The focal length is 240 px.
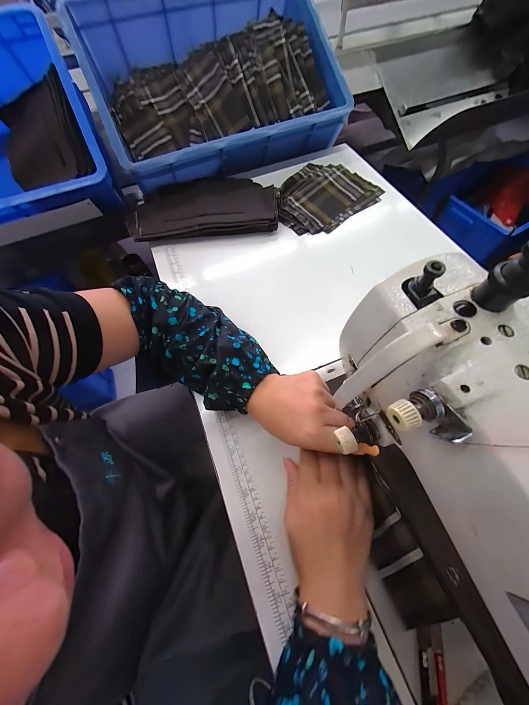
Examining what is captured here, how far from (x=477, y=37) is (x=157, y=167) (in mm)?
1126

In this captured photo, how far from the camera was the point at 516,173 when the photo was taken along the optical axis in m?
1.042

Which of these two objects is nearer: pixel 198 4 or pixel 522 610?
pixel 522 610

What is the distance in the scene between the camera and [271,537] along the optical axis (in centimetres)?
27.3

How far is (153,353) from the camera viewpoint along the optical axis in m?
0.321

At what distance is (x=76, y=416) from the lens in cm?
26.4

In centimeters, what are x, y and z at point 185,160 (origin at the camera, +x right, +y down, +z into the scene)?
(-16.3, -39.4, 49.6)

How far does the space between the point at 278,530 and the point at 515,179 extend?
64.42 inches

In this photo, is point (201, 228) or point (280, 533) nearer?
point (280, 533)

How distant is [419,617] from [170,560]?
0.342 metres

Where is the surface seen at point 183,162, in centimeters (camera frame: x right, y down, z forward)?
(-16.7, -39.1, 49.7)

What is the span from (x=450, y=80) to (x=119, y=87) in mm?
1049

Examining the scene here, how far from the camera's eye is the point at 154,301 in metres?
0.303

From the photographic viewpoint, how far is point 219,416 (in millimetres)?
336

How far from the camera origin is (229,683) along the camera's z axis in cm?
66.6

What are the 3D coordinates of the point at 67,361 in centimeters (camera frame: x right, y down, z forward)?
(-21.2, 1.0, 26.0)

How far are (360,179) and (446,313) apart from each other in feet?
1.839

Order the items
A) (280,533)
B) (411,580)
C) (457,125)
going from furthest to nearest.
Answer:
(457,125)
(280,533)
(411,580)

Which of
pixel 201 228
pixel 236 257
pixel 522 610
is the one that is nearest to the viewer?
pixel 522 610

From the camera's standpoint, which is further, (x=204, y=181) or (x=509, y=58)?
(x=509, y=58)

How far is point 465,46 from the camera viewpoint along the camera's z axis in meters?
0.783

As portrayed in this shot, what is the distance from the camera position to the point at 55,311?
238mm

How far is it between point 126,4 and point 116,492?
87.0 cm
